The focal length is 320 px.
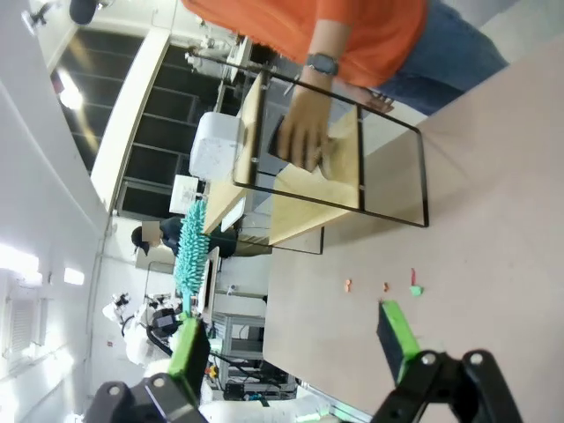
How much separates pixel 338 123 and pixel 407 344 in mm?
540

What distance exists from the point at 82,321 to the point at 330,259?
4.897 meters

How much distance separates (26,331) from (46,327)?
1.149 feet

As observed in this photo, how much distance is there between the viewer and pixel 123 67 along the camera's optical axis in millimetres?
5139

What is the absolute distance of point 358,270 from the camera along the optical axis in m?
0.717

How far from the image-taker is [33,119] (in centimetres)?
194.1

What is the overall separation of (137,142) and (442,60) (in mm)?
5870

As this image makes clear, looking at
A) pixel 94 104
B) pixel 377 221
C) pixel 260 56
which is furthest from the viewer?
pixel 94 104

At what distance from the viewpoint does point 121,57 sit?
511.5 cm

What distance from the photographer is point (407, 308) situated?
0.545m

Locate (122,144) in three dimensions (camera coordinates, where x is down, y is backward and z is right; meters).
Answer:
(-1.339, -5.115, -2.898)

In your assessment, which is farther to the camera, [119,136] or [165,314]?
[119,136]

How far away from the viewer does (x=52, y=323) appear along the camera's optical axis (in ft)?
9.597

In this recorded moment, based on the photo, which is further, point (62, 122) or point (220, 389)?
point (62, 122)

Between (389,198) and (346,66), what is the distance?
12.63 inches

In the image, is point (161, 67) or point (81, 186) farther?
point (161, 67)

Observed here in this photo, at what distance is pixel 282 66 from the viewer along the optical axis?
14.367ft

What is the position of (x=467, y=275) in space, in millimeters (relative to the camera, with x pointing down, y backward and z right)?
(90, -434, 291)

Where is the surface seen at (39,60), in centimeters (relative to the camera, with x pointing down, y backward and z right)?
(-122.5, -170.2, -188.9)

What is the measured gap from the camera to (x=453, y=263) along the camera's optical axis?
1.532ft

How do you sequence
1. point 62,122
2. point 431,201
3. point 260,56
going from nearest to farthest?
1. point 431,201
2. point 62,122
3. point 260,56

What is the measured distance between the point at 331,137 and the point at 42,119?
9.011 feet

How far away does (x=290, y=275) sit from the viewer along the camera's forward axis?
1.067m
